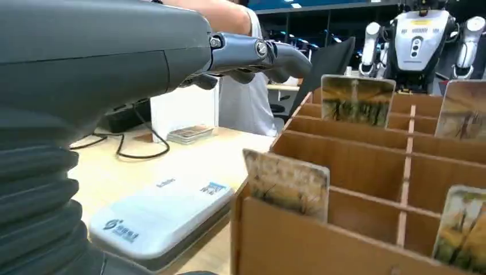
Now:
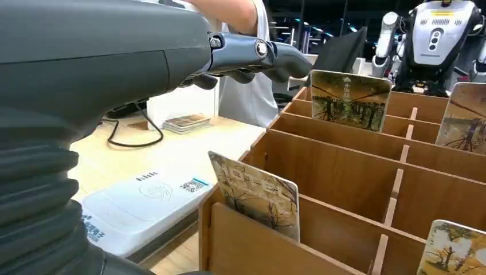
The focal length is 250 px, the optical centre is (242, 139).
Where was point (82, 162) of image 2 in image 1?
[96, 173]
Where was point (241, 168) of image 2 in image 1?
[275, 162]
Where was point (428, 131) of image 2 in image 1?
[425, 126]
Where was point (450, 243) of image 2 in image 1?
[464, 207]
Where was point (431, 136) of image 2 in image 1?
[428, 130]
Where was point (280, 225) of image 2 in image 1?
[308, 211]
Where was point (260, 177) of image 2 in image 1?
[293, 168]
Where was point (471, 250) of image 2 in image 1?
[482, 210]
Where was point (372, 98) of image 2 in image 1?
[378, 97]
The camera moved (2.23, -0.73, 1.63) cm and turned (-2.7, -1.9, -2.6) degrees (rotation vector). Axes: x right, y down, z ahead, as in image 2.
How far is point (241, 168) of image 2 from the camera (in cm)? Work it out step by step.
Same point in image 1: (275, 162)
Lens distortion: small
With the camera's turn undone = (275, 162) rotated by (2.7, 1.9, 2.6) degrees = (283, 152)
Parallax in x = 283 - 241 = 42 px
Pixels from centre = 283 - 242 = 41 px
Depth = (focal length · move right - pixels from centre · move ahead) / parallax = (250 · 2.23 - 41 · 1.63) / 42 = (557.5 - 66.83) / 42 = 490.67 / 42 = 11.7 cm
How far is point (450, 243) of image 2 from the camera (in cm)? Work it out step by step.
Same point in image 1: (464, 207)
Lens distortion: small
With the camera's turn undone = (464, 207) rotated by (2.7, 1.9, 2.6) degrees = (473, 207)
Parallax in y = 207 - 243 = -36 px
Pixels from centre = 207 - 139 = 68 px
Depth = (focal length · move down - pixels from centre · move ahead) / parallax = (250 · (-0.73) - 68 · 1.63) / (-36) = (-182.5 - 110.84) / (-36) = -293.34 / (-36) = 8.1 cm
